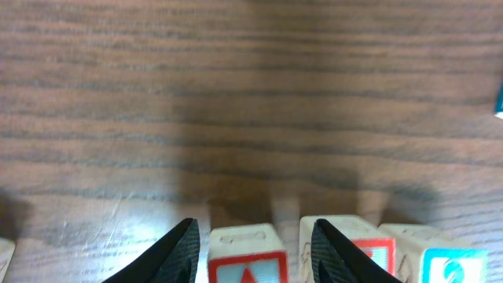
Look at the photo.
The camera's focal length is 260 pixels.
Pointing the fingers straight at the white block located at (247, 255) calls for a shift of 0.1cm left and 0.5cm down.
The z-distance from the camera to the white block located at (247, 255) is 9.2cm.
